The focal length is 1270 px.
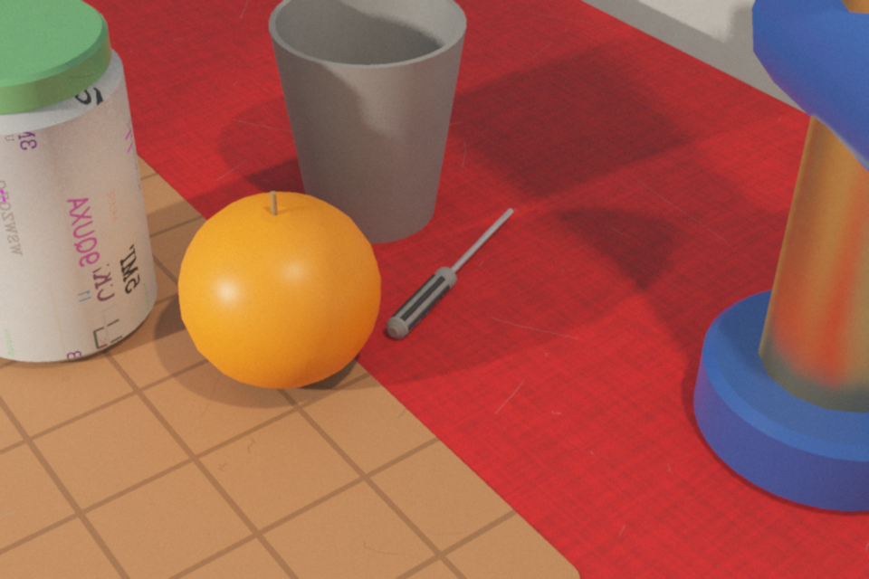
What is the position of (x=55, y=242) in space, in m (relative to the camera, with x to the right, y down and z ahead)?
(-0.152, -0.019, 0.509)

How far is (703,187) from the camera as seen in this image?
667 millimetres

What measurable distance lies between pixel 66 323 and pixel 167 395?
52mm

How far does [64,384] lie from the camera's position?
0.541m

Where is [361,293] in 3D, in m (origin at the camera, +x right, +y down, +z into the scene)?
(-0.029, 0.002, 0.509)

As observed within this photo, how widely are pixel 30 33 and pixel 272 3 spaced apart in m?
0.352

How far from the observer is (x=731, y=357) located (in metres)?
0.508

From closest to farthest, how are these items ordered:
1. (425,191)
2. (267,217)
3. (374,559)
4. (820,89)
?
(820,89) < (374,559) < (267,217) < (425,191)

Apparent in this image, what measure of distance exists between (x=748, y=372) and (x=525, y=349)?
0.342 ft

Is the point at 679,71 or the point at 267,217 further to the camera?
the point at 679,71

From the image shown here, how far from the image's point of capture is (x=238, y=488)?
0.495 m

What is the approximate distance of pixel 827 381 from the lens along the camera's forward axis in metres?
0.477

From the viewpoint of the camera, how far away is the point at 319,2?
615mm

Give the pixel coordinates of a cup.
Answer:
(370, 110)

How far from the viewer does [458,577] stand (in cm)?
46.3

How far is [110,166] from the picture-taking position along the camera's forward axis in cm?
51.1

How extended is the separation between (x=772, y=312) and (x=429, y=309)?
15.9cm

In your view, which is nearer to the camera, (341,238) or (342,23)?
(341,238)
